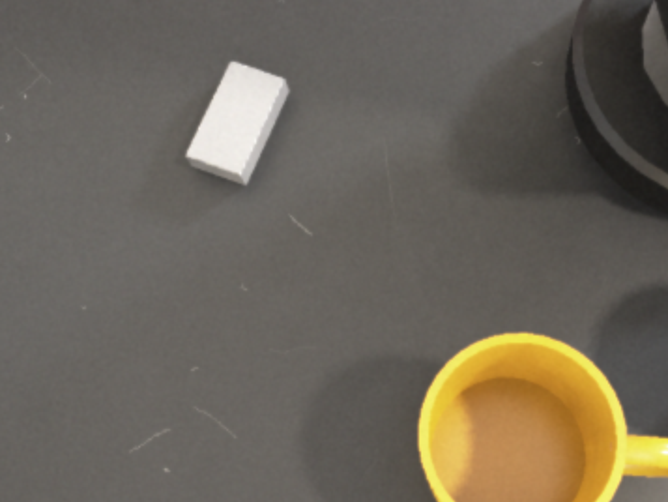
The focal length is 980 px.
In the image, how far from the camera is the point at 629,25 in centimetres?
42.0

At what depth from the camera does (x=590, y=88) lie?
414 millimetres

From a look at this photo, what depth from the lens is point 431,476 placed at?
33.0cm

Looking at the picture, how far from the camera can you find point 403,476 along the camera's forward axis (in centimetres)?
41.3

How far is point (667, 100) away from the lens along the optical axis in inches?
15.94

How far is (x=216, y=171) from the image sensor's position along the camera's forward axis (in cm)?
45.3

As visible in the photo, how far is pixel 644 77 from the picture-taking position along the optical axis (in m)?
0.413

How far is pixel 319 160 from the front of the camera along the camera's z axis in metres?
0.456
